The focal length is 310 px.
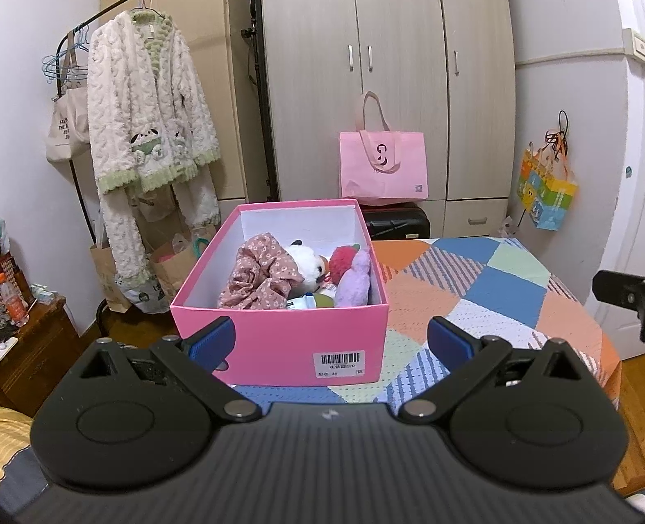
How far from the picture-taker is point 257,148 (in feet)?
4.37

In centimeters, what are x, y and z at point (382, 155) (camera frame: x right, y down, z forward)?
(21.4, -38.1, 103.3)

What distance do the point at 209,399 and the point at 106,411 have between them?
0.03 metres

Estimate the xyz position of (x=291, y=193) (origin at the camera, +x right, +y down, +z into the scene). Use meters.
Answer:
(-0.122, -0.272, 1.196)

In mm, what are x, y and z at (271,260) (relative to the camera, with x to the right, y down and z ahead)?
(-61, -2, 367)

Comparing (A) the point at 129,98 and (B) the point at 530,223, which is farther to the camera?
(B) the point at 530,223

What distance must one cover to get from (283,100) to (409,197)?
58.6 centimetres

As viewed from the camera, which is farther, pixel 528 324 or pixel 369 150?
pixel 369 150

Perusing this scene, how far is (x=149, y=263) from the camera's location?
41.93 inches

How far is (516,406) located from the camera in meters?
0.05

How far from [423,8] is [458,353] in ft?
4.20

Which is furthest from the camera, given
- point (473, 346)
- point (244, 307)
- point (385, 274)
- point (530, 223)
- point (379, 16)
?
point (530, 223)

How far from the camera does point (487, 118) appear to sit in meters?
1.04

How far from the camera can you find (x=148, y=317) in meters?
1.42

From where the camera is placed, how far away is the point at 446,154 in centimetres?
112.4

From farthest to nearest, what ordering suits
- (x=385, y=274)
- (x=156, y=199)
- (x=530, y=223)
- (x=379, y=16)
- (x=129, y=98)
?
(x=156, y=199) → (x=530, y=223) → (x=379, y=16) → (x=129, y=98) → (x=385, y=274)

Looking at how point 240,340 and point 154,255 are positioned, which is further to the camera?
point 154,255

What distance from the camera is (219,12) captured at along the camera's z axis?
89.9 centimetres

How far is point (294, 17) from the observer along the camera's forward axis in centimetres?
85.4

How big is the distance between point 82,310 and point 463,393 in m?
1.64

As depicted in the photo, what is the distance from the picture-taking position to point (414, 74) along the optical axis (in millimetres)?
967

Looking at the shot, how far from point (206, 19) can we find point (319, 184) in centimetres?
89.5

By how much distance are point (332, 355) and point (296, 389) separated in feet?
0.21
